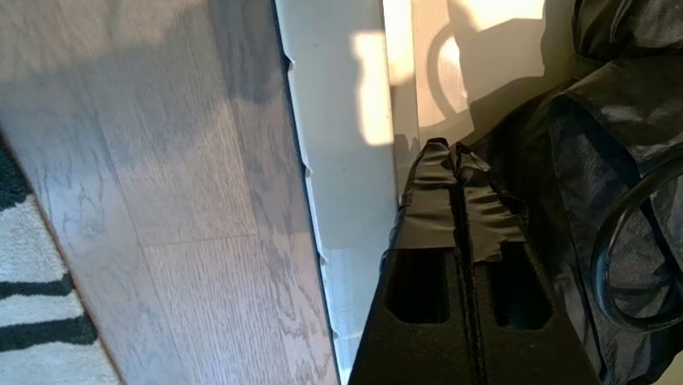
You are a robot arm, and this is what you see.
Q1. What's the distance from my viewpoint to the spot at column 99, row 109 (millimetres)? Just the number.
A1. 527

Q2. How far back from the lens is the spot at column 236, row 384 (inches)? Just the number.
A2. 27.4

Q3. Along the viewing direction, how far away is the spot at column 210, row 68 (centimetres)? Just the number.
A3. 51.0

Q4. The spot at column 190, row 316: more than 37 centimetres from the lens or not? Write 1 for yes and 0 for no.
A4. 1

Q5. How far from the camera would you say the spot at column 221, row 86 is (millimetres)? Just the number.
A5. 517

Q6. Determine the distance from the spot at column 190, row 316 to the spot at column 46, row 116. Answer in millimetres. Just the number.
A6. 269

